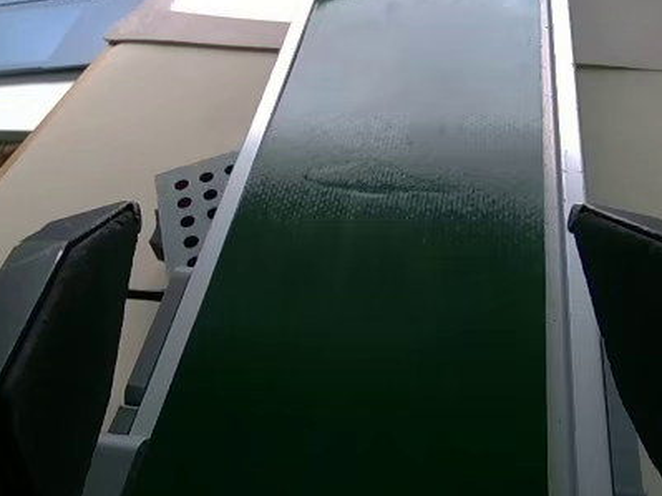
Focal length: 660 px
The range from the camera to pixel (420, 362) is 127 mm.
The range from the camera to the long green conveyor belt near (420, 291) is 136 mm.
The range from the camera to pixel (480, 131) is 159 mm.
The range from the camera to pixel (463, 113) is 164 mm.
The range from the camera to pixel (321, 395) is 127 mm.
